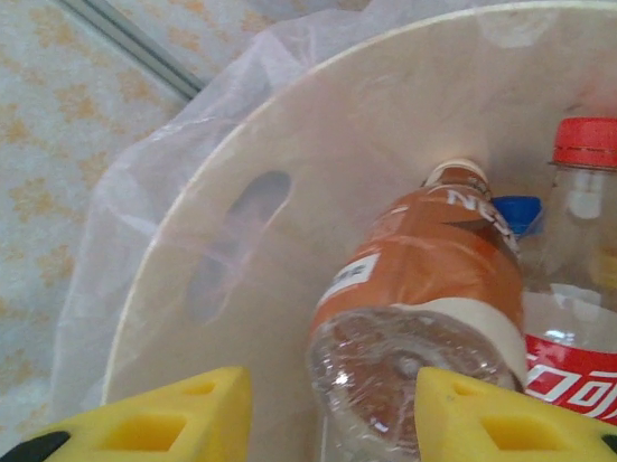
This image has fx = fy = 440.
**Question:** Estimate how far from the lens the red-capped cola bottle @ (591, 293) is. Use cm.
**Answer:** 15.3

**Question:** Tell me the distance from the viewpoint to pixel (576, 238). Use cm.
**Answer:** 15.9

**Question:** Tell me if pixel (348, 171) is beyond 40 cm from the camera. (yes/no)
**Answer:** No.

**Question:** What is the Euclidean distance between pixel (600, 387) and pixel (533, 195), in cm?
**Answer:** 11.2

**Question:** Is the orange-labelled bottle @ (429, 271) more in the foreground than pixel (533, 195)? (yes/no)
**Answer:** Yes.

